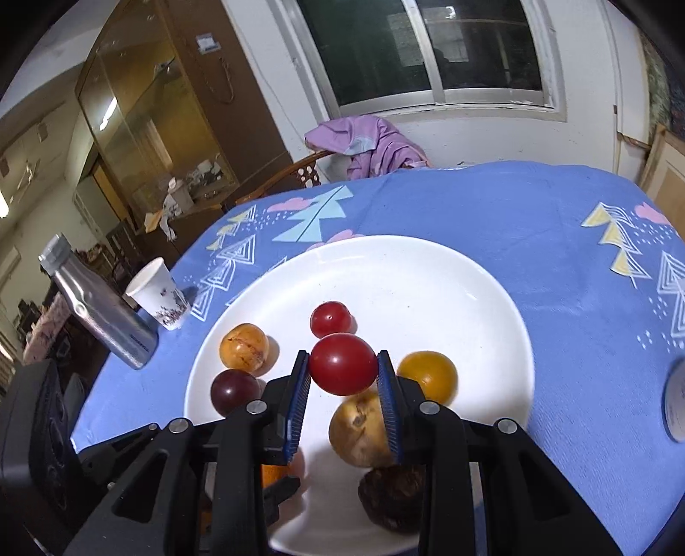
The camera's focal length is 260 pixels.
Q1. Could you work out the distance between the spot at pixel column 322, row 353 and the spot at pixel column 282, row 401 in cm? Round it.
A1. The spot at pixel column 322, row 353 and the spot at pixel column 282, row 401 sit about 4 cm from each other.

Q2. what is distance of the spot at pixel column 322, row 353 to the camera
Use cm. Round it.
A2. The distance from the camera to the spot at pixel column 322, row 353 is 12 cm.

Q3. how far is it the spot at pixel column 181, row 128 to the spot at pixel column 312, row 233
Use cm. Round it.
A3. The actual distance between the spot at pixel column 181, row 128 and the spot at pixel column 312, row 233 is close to 108 cm.

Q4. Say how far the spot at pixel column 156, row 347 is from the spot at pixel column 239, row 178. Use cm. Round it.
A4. The actual distance between the spot at pixel column 156, row 347 and the spot at pixel column 239, row 178 is close to 91 cm.

